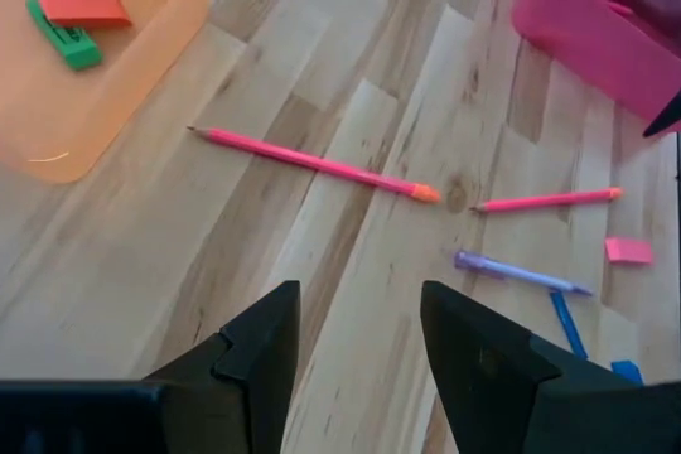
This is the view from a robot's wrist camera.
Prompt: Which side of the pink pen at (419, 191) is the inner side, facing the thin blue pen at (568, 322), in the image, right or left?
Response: Right.

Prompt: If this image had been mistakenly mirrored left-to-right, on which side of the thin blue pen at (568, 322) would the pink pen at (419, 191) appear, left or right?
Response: Right.

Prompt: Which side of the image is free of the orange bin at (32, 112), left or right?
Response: Right.

